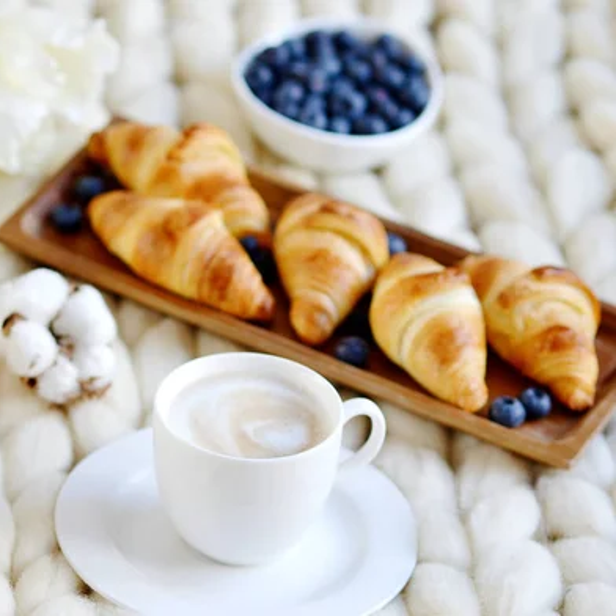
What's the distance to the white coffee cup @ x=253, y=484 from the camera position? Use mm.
826

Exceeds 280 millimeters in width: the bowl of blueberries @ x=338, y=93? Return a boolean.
false

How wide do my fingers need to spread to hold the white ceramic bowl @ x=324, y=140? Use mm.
115

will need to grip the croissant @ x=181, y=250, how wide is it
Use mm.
48

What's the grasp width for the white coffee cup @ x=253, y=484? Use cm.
8.9

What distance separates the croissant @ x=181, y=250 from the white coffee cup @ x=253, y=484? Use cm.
21.8

